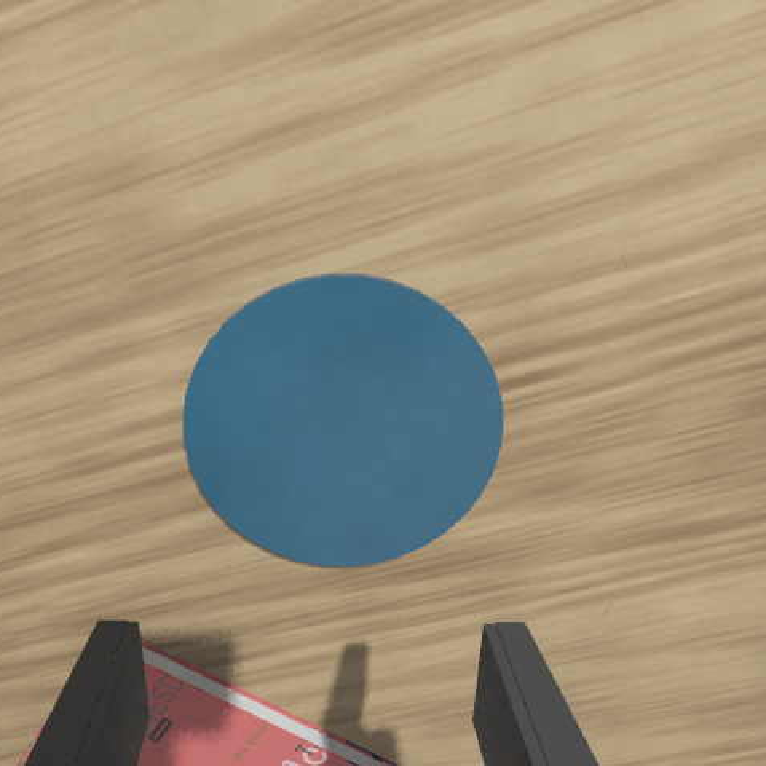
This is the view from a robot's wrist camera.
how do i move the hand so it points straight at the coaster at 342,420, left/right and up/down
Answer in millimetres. Right: 10 millimeters, up: 13 millimeters.
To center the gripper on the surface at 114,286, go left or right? Left.
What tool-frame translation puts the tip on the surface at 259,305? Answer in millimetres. Left: 15 millimeters, up: 48 millimeters, forward: 88 millimeters.
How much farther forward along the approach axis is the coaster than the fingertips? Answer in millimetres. 87 millimeters.
